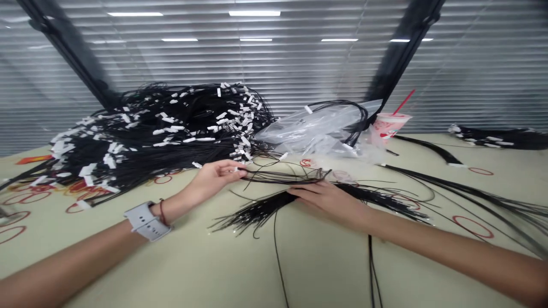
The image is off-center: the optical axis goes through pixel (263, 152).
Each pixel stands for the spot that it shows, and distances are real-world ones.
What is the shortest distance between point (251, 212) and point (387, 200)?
262mm

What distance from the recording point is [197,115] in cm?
38.1

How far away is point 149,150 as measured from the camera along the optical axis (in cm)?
33.5

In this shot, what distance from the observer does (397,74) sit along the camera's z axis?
1.473 feet

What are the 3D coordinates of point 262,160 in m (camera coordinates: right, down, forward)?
(-0.003, 0.031, 0.402)

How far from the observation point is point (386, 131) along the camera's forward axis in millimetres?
451

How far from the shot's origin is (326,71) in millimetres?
644

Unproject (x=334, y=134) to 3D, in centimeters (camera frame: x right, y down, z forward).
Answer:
(20.4, -7.0, 38.6)

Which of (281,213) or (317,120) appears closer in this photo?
(281,213)

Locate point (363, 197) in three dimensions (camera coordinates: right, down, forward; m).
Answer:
(0.197, 0.116, 0.265)

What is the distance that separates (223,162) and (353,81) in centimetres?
82.3

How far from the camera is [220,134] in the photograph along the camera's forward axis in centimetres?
35.8

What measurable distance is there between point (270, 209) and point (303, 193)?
71 millimetres

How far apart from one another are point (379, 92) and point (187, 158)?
718 millimetres

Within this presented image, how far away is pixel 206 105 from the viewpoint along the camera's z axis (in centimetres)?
40.0

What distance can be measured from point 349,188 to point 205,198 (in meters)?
0.28

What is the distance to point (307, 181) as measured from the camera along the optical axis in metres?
0.21

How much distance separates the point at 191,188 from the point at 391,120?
0.60 m

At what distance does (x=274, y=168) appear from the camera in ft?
1.19
